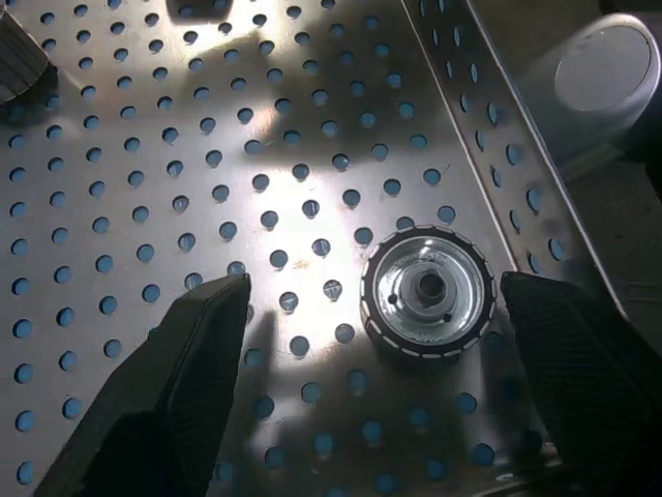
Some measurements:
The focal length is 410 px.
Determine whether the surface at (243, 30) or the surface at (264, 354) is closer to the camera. the surface at (264, 354)
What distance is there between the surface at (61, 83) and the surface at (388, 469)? ~19.3 cm
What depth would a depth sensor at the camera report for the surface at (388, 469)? ~12.0 cm
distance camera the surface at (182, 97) ~16.4 cm
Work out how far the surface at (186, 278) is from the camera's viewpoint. ~14.1 cm
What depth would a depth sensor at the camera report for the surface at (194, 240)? ~14.5 cm
